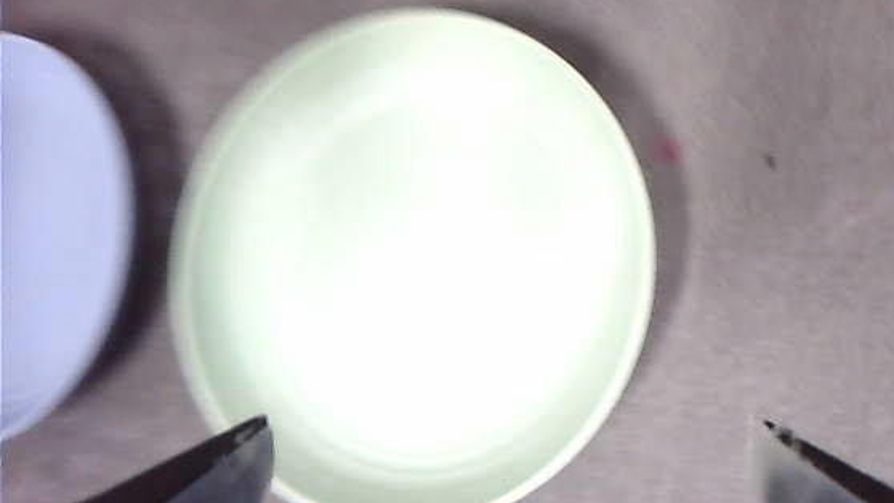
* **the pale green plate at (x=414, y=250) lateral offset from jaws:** Left by 4.6 cm
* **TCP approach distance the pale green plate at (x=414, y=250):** 17.3 cm
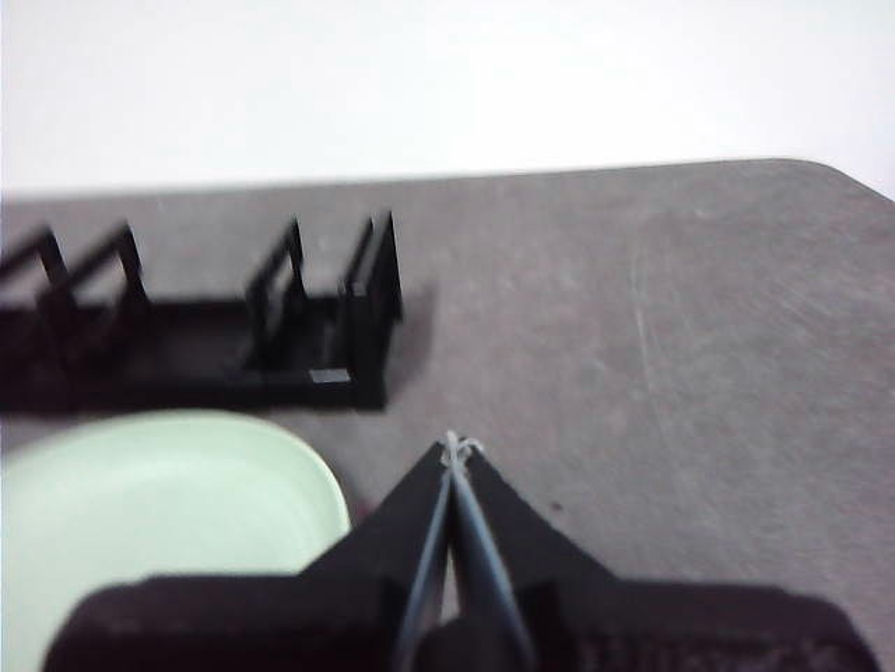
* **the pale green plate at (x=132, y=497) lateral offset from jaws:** Left by 16.1 cm
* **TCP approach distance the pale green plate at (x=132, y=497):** 14.9 cm
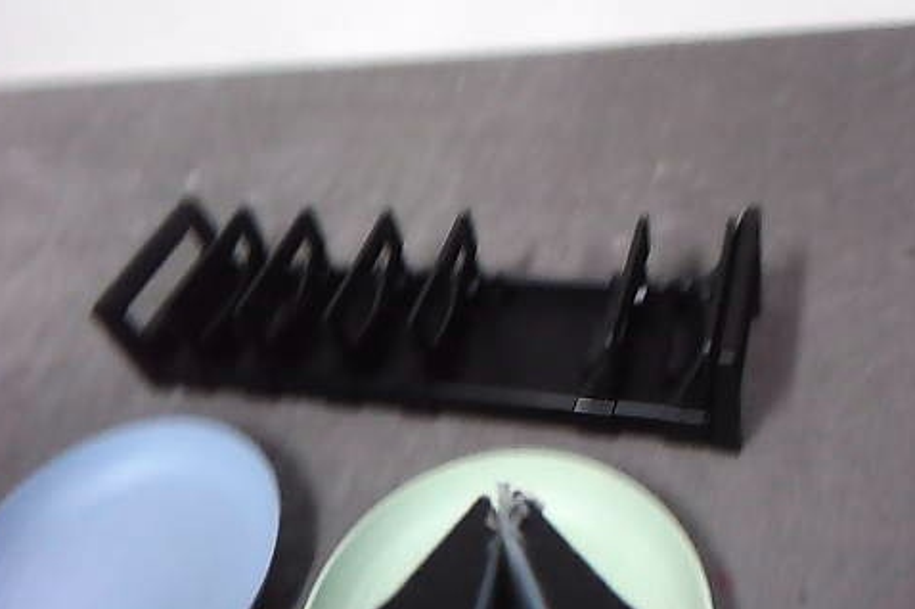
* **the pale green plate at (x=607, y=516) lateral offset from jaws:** Right by 5.1 cm
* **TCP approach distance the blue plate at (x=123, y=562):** 31.0 cm
